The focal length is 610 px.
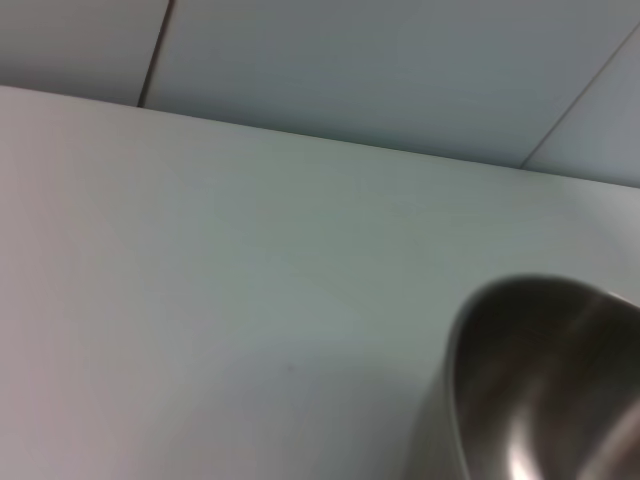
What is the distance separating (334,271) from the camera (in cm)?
36.7

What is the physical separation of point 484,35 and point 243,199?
236 mm

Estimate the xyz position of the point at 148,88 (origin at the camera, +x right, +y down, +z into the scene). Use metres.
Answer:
(-0.108, -0.102, 0.403)

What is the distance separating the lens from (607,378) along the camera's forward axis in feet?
0.98

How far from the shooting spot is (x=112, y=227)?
31.6 cm

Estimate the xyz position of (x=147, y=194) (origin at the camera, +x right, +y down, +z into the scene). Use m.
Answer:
(-0.094, -0.027, 0.345)

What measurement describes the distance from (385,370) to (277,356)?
0.205ft

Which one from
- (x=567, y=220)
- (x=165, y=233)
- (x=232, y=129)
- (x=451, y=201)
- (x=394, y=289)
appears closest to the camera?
(x=165, y=233)

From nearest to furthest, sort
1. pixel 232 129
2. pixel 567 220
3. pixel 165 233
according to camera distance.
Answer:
pixel 165 233 → pixel 232 129 → pixel 567 220

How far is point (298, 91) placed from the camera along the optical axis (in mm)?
445

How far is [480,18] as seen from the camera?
1.497ft

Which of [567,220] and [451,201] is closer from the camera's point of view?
[451,201]

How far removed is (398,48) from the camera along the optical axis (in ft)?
1.47

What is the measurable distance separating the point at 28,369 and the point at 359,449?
0.15m

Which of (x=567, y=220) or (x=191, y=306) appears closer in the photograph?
(x=191, y=306)

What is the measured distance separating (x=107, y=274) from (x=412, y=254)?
20.7 centimetres

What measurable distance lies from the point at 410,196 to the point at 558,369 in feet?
0.67

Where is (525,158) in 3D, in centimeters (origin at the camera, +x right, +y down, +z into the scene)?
(21.1, -8.4, 60.9)

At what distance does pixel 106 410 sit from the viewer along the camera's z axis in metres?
0.24

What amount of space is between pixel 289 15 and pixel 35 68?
0.16 metres

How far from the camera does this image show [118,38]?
1.222ft

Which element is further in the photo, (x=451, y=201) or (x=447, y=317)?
(x=451, y=201)

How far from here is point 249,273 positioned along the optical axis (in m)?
0.34
